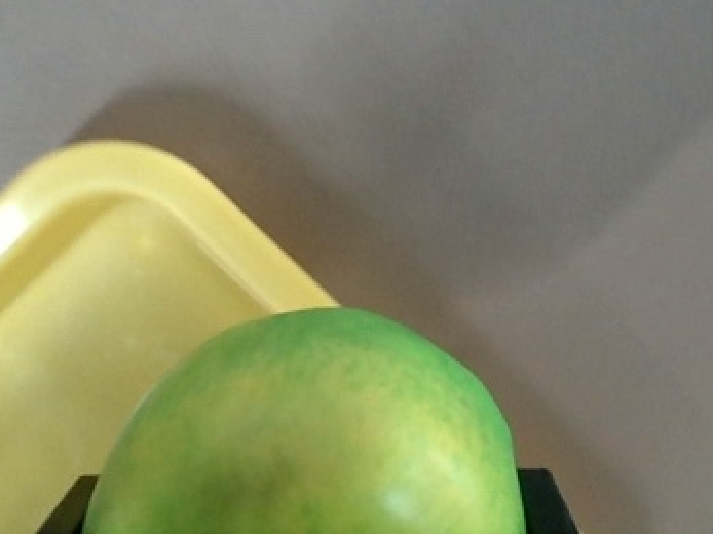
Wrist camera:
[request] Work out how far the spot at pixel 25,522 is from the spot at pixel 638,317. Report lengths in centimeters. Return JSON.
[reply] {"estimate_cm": 22.1}
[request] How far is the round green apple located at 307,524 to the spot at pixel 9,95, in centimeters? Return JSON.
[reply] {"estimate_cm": 17.0}
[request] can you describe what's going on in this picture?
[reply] a rounded green thing with yellowish patches, maybe a fruit, fills the bottom of the view, with dark gripper parts showing on either side of it. behind it on the left is the rounded corner of a pale yellow tray or dish. it all sits over a plain grey surface with some soft shadows.
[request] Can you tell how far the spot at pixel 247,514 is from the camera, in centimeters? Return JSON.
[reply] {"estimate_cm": 11.8}
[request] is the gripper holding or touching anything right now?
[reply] it looks like it has a round green fruit-like object between its dark fingers.
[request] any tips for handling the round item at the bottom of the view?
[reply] grip it gently around its widest part so it doesn't bruise or roll away.
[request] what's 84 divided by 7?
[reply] it's 12
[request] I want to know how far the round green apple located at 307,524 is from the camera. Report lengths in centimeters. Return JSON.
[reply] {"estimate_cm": 11.8}
